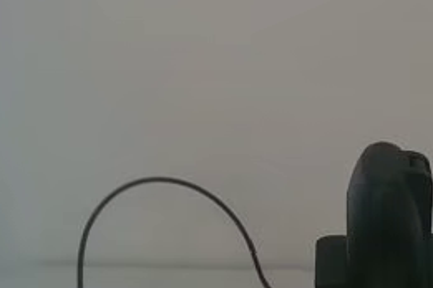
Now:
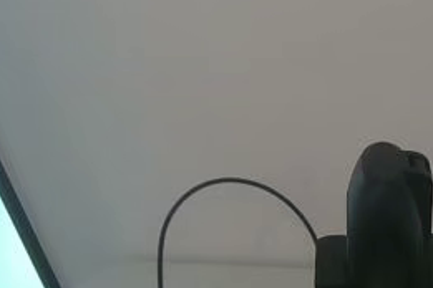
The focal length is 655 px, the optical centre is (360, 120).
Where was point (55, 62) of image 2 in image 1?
out of view
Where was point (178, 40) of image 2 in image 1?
[97, 28]
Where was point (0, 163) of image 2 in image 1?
out of view
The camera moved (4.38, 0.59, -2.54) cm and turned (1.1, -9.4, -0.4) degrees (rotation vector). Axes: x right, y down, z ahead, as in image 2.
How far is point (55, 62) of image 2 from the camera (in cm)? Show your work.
Match in image 1: out of view, so can't triangulate
Depth ≈ 77.1 cm
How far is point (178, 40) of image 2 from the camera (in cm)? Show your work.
Match in image 1: (97, 28)
Lens distortion: small
Corrected for the turn = (97, 28) rotated by (-1.1, 9.4, 0.4) degrees = (216, 44)
Disparity in x = 216 - 178 = 38 px
Pixels from centre = 216 - 360 = -144 px
Depth = (focal length · move right - pixels from centre · move ahead) / disparity = (655 · 4.38 - (-144) · (-2.54)) / 38 = (2868.9 - 365.76) / 38 = 2503.14 / 38 = 65.9 cm
